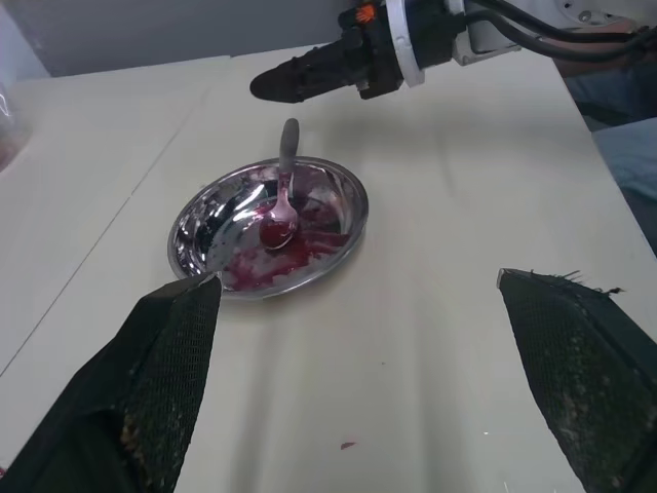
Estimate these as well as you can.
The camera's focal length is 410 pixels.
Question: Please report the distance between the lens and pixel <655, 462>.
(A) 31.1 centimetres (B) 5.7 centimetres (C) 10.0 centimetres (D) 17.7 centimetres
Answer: (B)

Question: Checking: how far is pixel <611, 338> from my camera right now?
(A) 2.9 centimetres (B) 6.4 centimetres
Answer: (B)

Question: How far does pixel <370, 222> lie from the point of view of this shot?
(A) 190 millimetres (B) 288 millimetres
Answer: (B)

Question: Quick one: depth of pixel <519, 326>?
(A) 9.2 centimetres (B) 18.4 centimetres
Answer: (A)

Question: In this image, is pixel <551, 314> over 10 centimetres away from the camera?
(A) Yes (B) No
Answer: (B)

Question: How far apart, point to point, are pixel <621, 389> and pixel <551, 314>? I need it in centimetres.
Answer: 1.9 centimetres

